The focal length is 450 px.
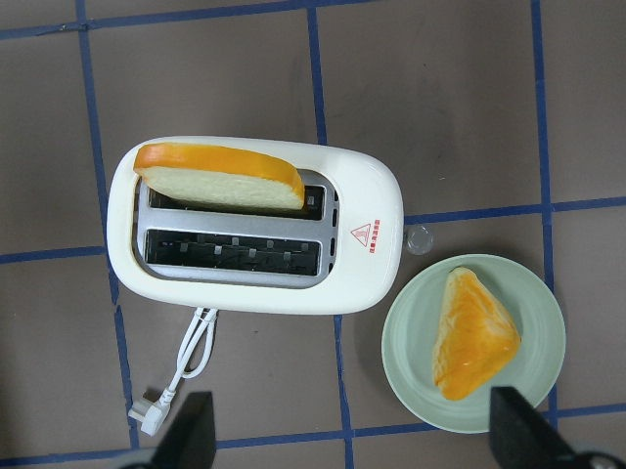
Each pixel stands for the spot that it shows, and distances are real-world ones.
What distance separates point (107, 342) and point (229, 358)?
0.139 meters

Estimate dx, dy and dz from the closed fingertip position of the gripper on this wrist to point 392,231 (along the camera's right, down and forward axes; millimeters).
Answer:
(44, -60, 174)

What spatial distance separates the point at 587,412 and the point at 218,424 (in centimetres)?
42.6

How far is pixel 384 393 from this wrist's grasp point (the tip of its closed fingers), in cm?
38.4

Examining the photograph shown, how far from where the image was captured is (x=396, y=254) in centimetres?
33.6

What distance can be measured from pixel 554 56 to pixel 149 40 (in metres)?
0.433

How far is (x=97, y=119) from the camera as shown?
0.486 meters

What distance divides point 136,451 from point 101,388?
0.279 feet

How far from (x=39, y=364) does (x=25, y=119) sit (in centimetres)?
27.4

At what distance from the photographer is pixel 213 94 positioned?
0.485 meters

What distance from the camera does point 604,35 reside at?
1.584 ft

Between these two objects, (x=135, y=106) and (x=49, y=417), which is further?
(x=49, y=417)

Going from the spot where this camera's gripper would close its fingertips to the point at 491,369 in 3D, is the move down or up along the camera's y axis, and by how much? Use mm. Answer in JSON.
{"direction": "down", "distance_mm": 86}

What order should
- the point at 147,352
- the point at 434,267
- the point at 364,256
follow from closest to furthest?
the point at 364,256
the point at 434,267
the point at 147,352

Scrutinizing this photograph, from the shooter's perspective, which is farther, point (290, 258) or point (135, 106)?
point (135, 106)

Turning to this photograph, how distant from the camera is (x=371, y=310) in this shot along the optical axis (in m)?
0.508

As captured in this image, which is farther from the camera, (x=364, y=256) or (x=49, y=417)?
(x=49, y=417)

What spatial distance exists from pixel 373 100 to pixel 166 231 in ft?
0.870

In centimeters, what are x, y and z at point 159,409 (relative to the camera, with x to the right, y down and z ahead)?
(-17.3, 19.5, 49.3)

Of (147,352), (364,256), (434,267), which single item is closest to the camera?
(364,256)

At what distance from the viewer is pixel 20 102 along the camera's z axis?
19.02 inches

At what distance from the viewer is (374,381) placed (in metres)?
0.515

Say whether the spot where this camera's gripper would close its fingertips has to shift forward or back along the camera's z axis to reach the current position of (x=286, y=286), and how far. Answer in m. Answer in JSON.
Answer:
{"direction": "forward", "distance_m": 0.179}

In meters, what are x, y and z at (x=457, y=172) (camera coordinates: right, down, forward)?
(0.151, -0.065, 0.495)

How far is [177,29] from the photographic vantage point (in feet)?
1.569

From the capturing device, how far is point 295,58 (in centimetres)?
48.2

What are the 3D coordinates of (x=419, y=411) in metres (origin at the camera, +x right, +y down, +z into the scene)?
(0.110, 0.198, 0.495)
